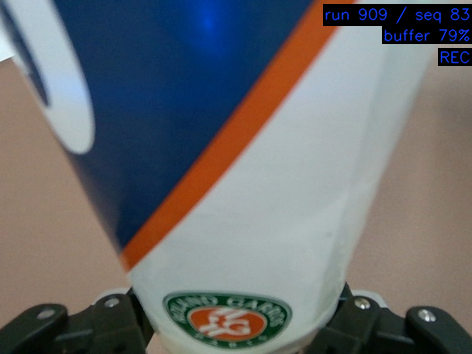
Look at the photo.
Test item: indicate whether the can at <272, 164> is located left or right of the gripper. It's right for the can at <272, 164>.
